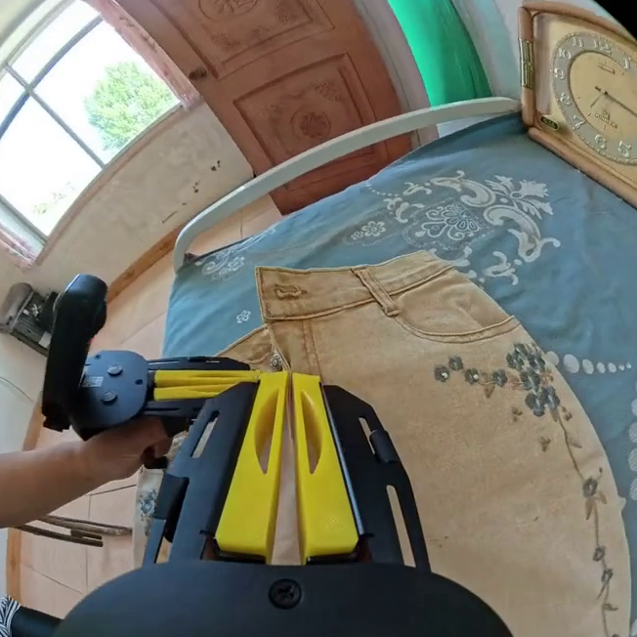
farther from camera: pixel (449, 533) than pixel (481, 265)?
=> no
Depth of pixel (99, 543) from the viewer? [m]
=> 0.814
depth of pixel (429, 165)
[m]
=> 0.533
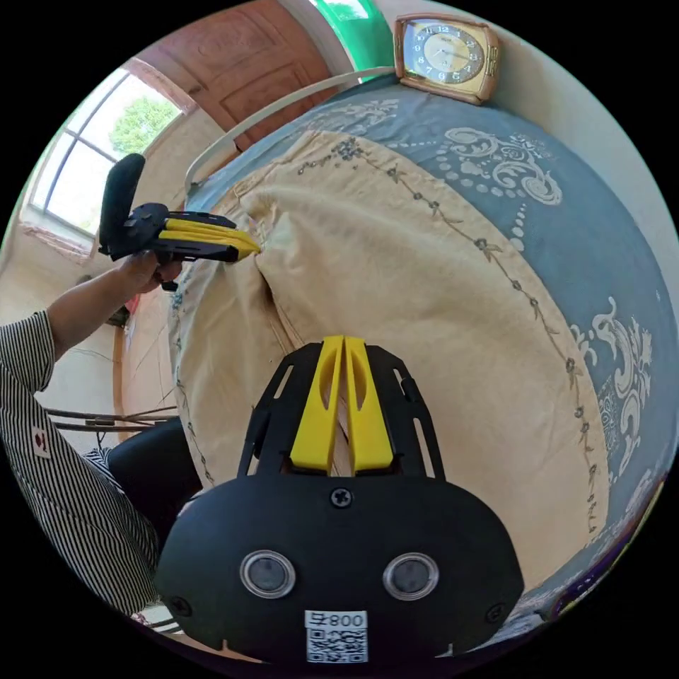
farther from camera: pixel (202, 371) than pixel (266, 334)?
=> yes
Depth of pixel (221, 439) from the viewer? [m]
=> 0.244
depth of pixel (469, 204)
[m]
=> 0.186
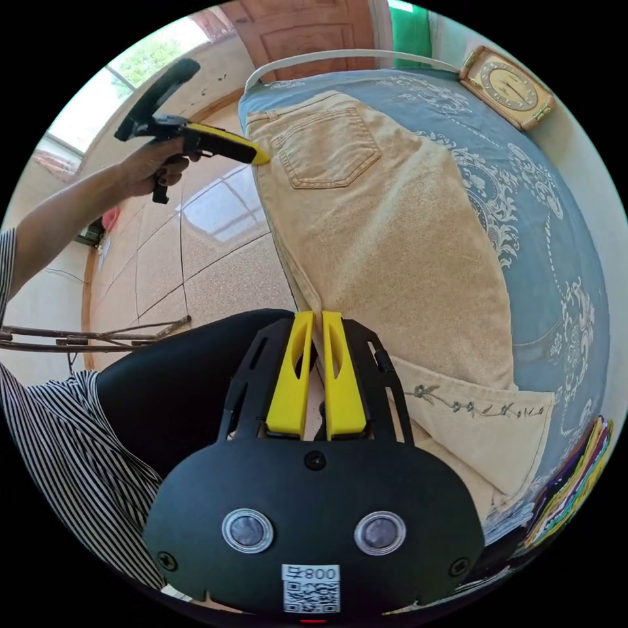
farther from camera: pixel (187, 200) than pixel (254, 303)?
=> yes
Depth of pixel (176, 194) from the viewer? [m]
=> 1.183
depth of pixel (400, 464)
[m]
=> 0.042
